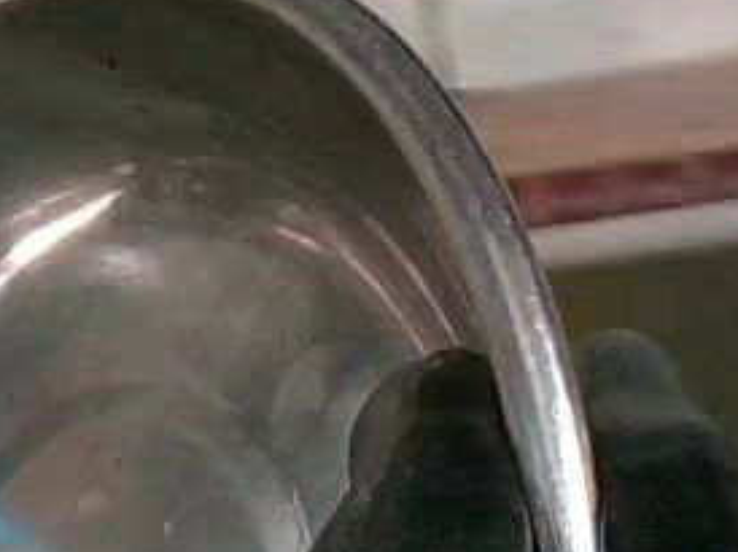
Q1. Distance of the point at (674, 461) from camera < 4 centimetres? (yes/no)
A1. no

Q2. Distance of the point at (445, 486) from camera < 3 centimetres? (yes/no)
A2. no

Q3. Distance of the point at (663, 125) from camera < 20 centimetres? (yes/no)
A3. no

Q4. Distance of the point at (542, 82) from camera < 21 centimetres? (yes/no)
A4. no

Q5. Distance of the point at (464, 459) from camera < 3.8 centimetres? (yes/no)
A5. no

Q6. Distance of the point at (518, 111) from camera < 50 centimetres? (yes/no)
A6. yes

